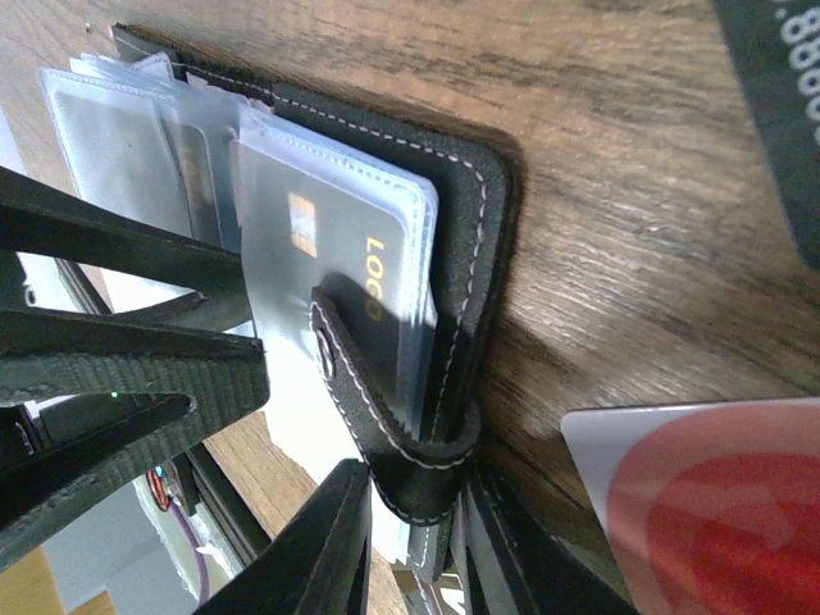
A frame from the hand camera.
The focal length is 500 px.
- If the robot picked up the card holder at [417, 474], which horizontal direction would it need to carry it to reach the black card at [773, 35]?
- Right.
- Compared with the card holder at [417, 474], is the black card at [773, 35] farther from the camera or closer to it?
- Closer.
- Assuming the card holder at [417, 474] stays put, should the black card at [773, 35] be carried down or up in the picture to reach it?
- Down.
